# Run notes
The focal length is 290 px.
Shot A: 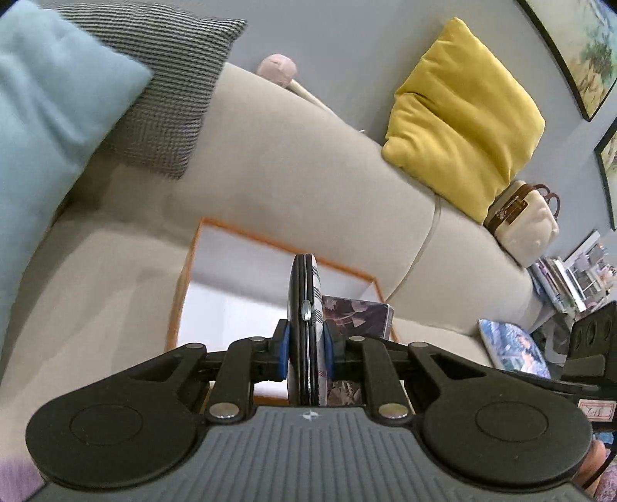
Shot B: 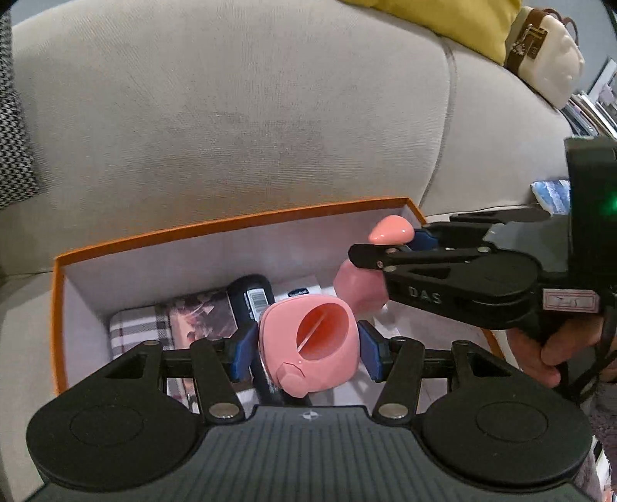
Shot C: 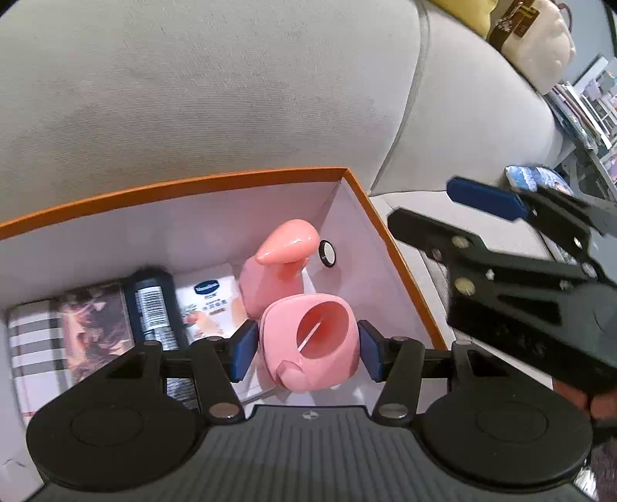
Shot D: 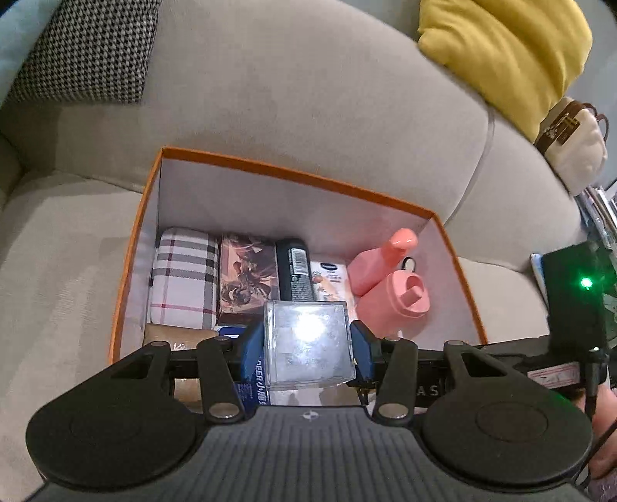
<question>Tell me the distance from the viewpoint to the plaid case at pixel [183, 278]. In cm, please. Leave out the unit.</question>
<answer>23.0</answer>
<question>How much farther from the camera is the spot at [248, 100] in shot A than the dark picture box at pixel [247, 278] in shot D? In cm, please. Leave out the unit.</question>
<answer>14.3</answer>
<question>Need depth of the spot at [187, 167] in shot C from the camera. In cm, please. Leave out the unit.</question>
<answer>23.5</answer>
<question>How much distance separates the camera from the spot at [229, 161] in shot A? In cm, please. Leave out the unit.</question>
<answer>42.1</answer>
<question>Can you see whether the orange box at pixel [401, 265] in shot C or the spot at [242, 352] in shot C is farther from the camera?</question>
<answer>orange box at pixel [401, 265] in shot C</answer>
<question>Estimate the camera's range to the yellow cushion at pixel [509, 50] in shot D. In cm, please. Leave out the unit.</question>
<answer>28.6</answer>
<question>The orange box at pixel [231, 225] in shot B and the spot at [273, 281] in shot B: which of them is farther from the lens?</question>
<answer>spot at [273, 281] in shot B</answer>
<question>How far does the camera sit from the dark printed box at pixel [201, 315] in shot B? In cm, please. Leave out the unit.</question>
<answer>22.5</answer>
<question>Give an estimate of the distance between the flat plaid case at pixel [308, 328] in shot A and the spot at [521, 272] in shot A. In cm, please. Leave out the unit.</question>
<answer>98.7</answer>
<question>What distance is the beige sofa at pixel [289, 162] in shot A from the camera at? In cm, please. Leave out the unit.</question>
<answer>44.9</answer>
